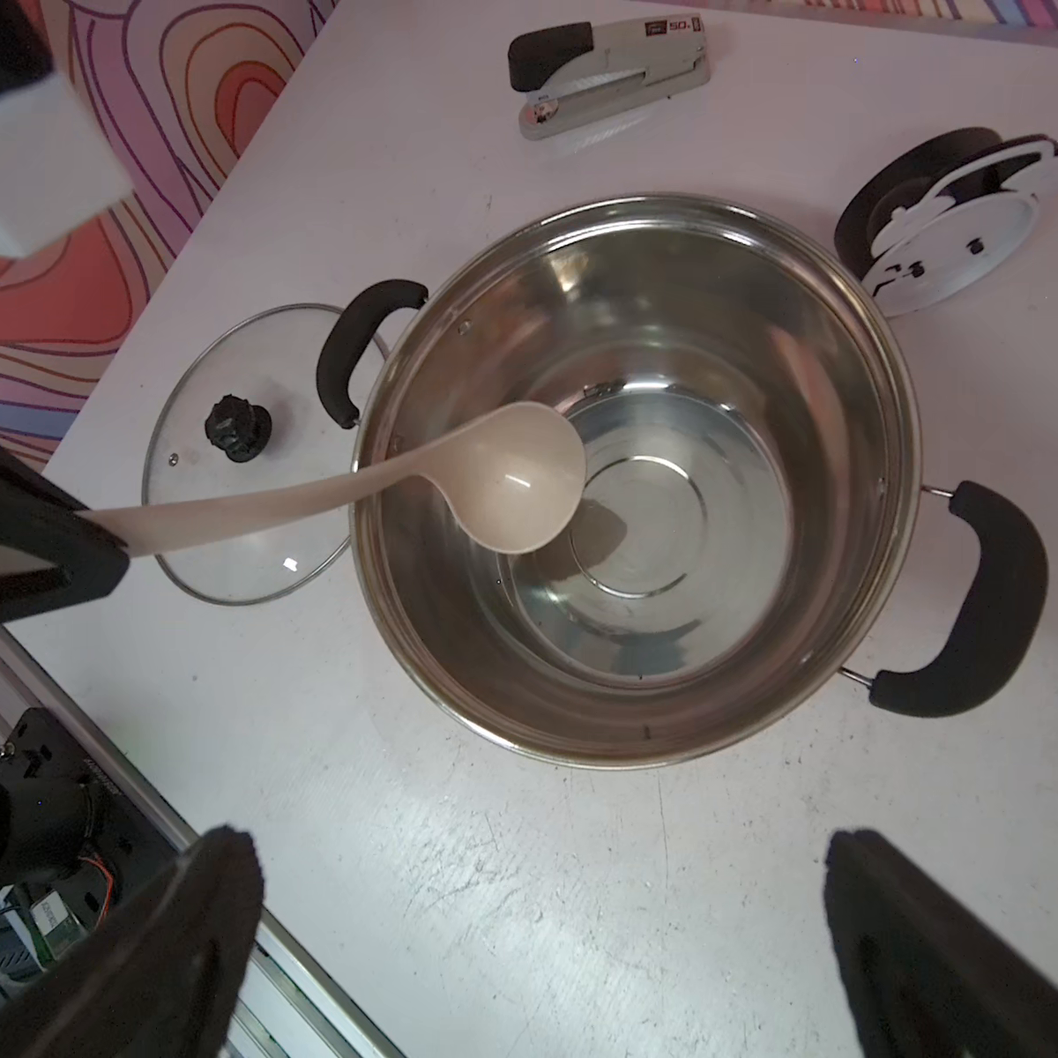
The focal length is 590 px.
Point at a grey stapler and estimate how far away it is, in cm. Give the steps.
Pixel: (590, 71)
Endpoints: (516, 90), (705, 42)
Size in pixels = √((705 − 516)² + (90 − 42)²) = 195 px
True size ≈ 14.5 cm
Distance from the camera = focal length × true size / size in pixels = 590 × 14.5 / 195 = 43.9 cm
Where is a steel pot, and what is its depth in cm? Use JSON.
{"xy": [660, 314], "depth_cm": 34.8}
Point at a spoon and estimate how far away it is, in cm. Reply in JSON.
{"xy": [507, 468], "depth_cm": 33.7}
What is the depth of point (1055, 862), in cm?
28.0
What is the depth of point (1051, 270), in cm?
35.1
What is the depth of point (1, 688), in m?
0.506
